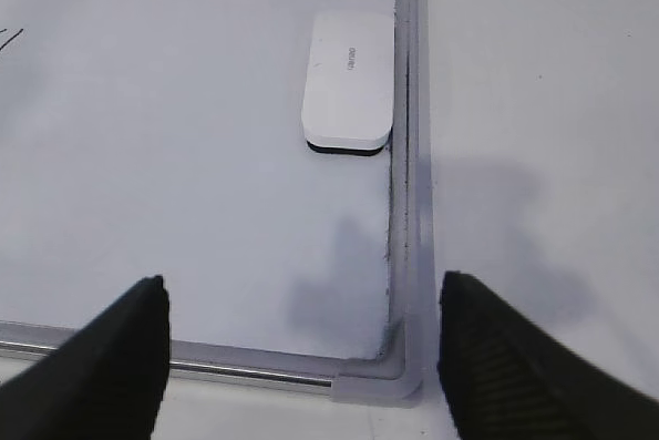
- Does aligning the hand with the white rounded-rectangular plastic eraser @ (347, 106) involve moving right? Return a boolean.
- true
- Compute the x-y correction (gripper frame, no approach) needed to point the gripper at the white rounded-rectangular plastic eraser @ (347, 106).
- 36mm right, then 27mm down
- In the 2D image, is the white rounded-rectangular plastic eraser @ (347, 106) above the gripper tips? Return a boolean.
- true
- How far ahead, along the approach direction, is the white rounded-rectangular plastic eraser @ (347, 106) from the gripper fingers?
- 266mm
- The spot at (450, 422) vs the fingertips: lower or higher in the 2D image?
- lower
